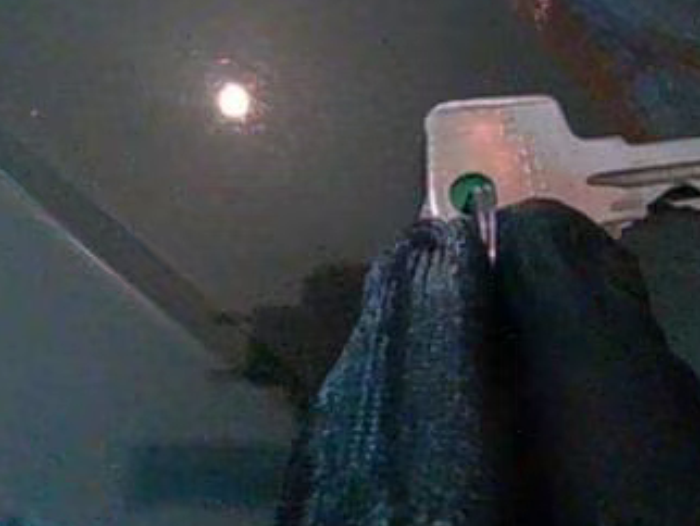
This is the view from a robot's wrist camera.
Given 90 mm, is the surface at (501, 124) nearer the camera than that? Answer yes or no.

No

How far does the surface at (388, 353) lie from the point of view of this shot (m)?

~0.072 m

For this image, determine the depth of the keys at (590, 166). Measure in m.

~0.132 m

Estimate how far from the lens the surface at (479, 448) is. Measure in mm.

~63 mm

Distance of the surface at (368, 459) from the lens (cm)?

~6.4 cm

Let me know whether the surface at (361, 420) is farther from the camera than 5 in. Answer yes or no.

No

